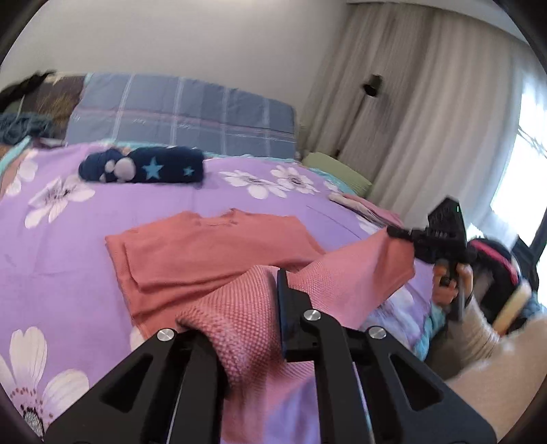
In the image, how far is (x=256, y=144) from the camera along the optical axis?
4.202 ft

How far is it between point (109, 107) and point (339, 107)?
5.254 feet

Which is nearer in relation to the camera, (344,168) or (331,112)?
(344,168)

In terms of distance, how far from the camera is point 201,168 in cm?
50.4

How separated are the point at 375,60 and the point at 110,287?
190.9 cm

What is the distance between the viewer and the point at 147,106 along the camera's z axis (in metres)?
0.83

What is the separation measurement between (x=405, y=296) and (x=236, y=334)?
47.2 centimetres

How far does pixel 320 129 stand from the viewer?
1670mm

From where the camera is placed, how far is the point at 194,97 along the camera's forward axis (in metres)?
1.00

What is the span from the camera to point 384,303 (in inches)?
14.16

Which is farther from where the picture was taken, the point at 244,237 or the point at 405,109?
the point at 405,109

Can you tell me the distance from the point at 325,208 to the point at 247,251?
1.201ft

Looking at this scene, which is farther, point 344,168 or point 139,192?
point 344,168

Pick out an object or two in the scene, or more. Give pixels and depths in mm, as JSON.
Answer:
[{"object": "purple flowered bed", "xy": [212, 202], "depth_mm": 470}, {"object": "salmon shirt", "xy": [212, 253], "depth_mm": 325}]

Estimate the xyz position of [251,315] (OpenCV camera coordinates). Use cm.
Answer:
(-0.9, 4.1, 8.6)

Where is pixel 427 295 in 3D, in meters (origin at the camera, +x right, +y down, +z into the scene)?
(0.414, 0.195, 0.420)

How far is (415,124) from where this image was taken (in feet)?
3.49

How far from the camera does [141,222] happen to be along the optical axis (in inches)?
12.94
